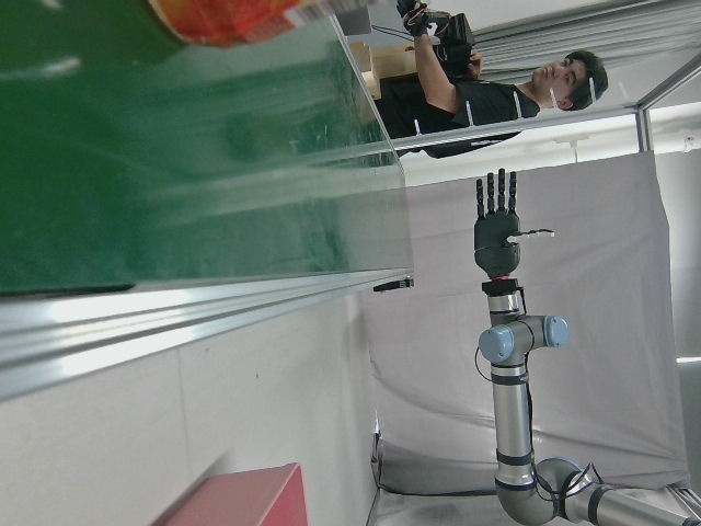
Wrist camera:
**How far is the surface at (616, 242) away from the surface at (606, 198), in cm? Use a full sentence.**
In the real scene, the surface at (616, 242) and the surface at (606, 198) are separated by 13.7 centimeters, point to point.

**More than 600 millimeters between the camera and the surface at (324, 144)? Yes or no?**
No

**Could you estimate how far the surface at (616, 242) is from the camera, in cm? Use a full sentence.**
In this image, the depth of the surface at (616, 242) is roughly 153.8 centimeters.

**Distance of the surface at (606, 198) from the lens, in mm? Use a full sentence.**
The camera sees the surface at (606, 198) at a depth of 1541 millimeters.

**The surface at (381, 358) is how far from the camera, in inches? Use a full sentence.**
The z-distance from the camera to the surface at (381, 358) is 65.6 inches.

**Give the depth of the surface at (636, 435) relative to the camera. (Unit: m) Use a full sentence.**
Along the camera's viewing axis, the surface at (636, 435) is 1.517 meters out.

